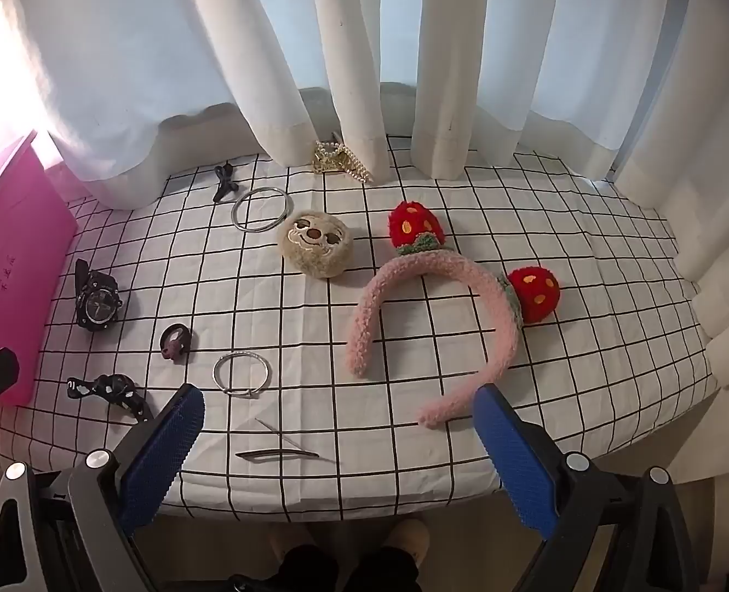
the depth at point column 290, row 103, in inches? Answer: 12.7
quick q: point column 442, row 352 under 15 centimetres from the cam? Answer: no
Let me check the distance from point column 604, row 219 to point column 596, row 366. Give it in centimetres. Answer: 23.7
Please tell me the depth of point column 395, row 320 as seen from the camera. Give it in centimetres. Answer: 31.1
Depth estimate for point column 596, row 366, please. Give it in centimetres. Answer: 28.9
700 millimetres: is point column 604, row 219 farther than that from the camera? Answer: no
